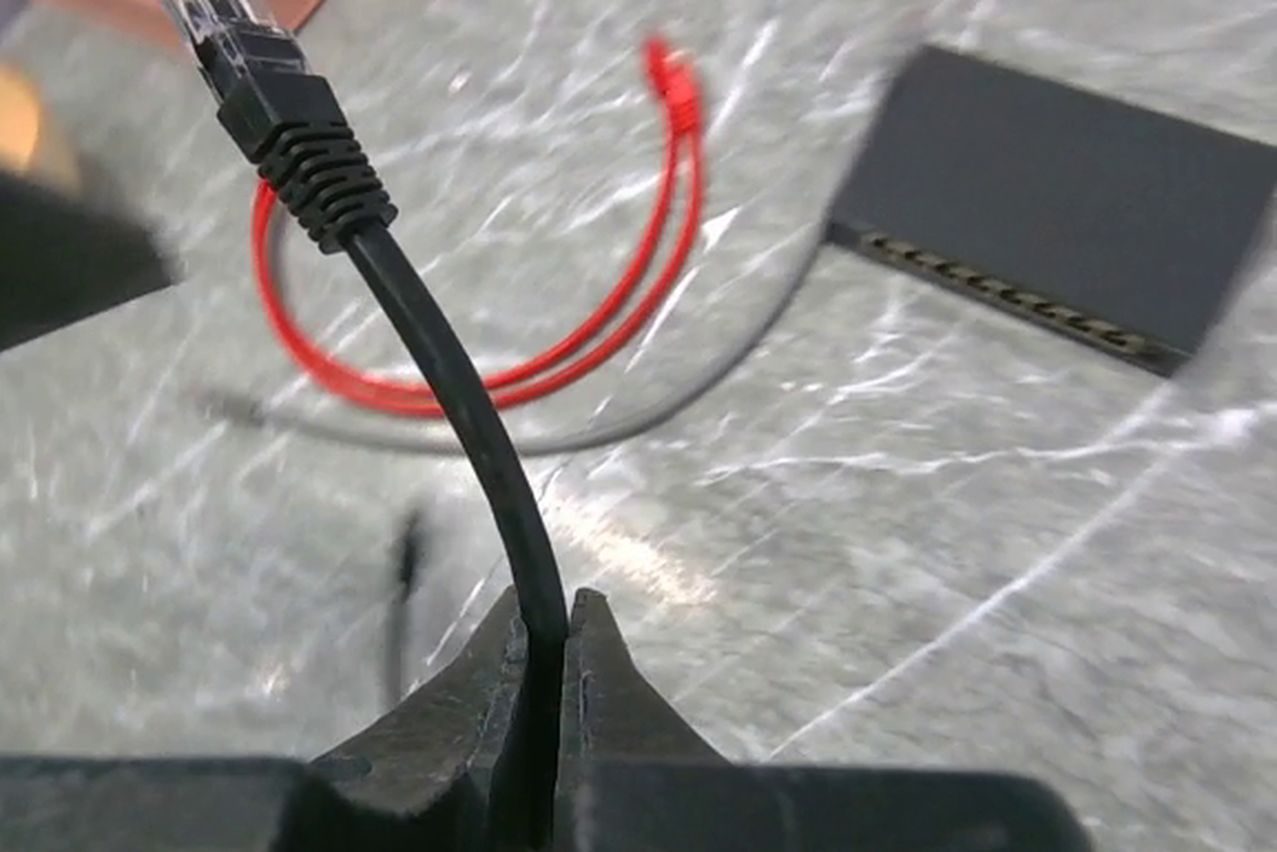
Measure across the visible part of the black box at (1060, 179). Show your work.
Physical span ≈ 10.0 cm
Endpoints: (1008, 310), (1094, 96)
Apparent span = √((1094 − 1008)² + (310 − 96)²) = 231 px
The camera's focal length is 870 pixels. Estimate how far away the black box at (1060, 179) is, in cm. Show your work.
Depth = focal length × physical span / apparent span = 870 × 10.0 / 231 = 37.7 cm
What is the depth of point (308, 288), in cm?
46.1
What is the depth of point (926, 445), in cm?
37.1
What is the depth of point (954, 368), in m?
0.378
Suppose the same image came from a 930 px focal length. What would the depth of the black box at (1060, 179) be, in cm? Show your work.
Depth = focal length × physical span / apparent span = 930 × 10.0 / 231 = 40.3 cm
